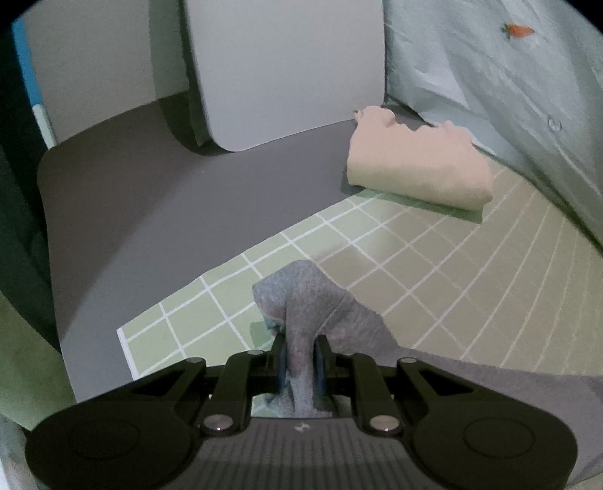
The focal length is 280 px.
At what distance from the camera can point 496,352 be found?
0.696 ft

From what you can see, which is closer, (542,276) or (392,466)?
(392,466)

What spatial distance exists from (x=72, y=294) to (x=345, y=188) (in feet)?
1.149

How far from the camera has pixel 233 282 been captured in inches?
9.99

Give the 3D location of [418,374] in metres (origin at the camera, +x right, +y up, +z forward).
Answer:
(0.038, -0.032, 0.084)

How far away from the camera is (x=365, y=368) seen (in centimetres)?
9.1

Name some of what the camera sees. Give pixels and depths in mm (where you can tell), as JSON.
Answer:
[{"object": "grey garment", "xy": [302, 302]}, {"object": "button", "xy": [553, 123]}, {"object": "small orange carrot motif", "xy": [519, 31]}, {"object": "green grid mat", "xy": [434, 271], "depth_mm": 262}, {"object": "grey counter", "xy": [150, 227], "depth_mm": 298}, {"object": "pale blue shirt", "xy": [509, 93], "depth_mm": 321}]

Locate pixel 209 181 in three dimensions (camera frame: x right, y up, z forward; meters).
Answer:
(-0.122, 0.127, 0.345)

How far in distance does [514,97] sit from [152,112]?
61.9 cm

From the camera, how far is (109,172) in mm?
374

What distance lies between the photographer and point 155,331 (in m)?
0.224

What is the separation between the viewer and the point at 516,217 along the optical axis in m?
0.325

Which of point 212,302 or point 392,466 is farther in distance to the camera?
point 212,302

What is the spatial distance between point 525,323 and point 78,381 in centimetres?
44.9

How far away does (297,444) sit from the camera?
5.5 cm

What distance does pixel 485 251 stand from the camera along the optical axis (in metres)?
0.281

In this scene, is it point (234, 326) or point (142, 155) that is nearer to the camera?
point (234, 326)

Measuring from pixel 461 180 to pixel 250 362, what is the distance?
31.1 centimetres
